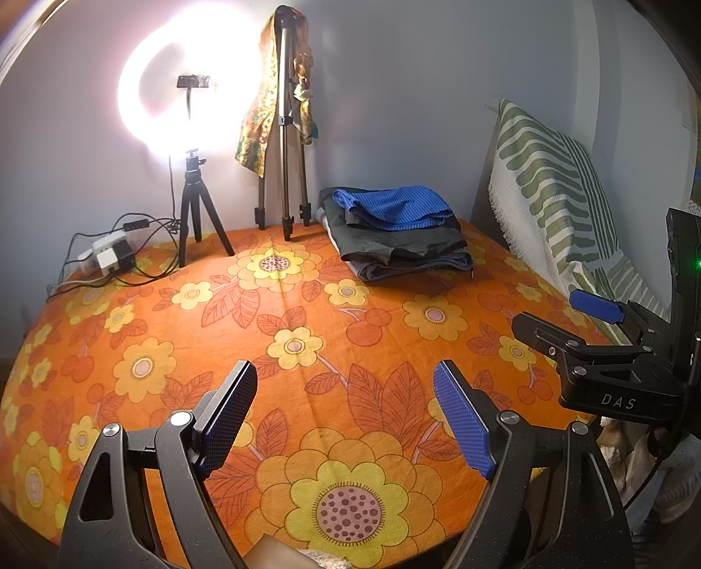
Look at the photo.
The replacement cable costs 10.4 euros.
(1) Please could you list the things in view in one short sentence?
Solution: There are gripper jaws, a floral cloth, a ring light, tripods, a patterned scarf-like cloth, folded fabrics, cables with plugs, and a green and white striped textile.
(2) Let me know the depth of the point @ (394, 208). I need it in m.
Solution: Roughly 0.501 meters.
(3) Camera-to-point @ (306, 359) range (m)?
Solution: About 0.308 meters from the camera.
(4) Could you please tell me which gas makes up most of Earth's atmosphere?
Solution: Nitrogen
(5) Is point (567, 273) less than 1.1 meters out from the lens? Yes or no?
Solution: yes
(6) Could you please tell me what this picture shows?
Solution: A robot gripper reaches over a surface covered with an orange floral cloth, with a glowing ring light, tripods and a stack of folded fabric at the back.
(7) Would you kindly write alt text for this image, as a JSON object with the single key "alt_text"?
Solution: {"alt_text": "Black gripper jaws with blue pads above an orange flower-patterned cloth, with a lit ring light and folded fabric behind"}
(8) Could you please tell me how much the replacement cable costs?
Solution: The replacement cable costs 10.4 euros.
